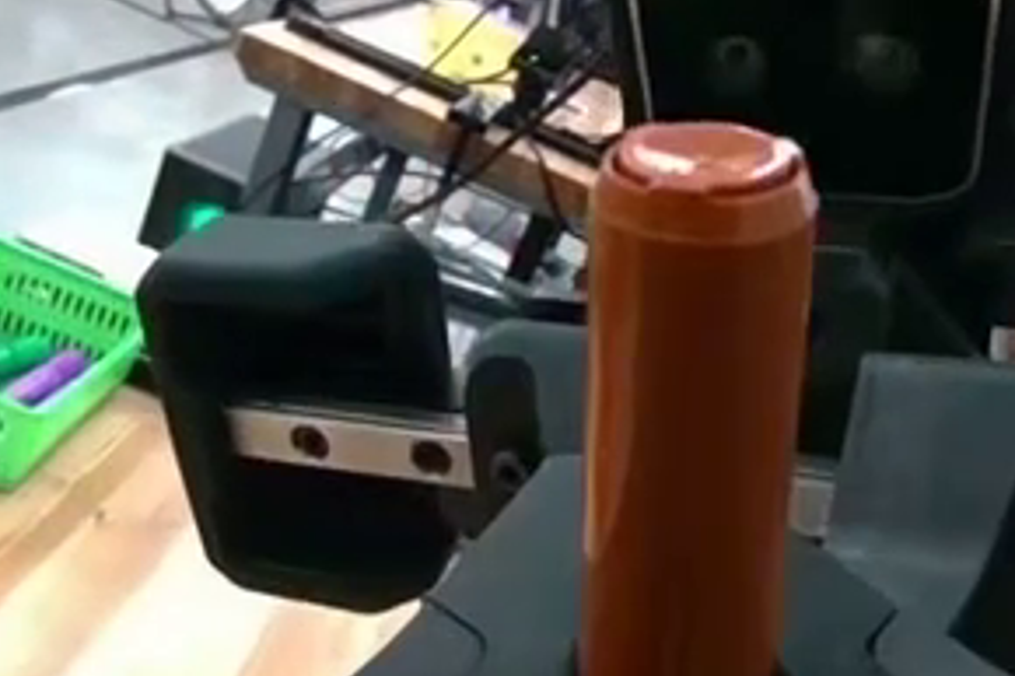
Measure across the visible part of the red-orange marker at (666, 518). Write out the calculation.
Physical size ≈ 1.2 cm
Edge pixels: (584, 515), (784, 523)
Apparent size = √((784 − 584)² + (523 − 515)²) = 200 px
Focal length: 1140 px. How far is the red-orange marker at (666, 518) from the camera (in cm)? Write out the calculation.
Depth = focal length × physical size ÷ apparent size = 1140 × 1.2 ÷ 200 = 6.8 cm
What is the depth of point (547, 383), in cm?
15.5
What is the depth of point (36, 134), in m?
3.494
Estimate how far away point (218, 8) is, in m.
5.090
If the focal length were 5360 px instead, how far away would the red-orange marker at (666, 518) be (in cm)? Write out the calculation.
Depth = focal length × physical size ÷ apparent size = 5360 × 1.2 ÷ 200 = 32.2 cm
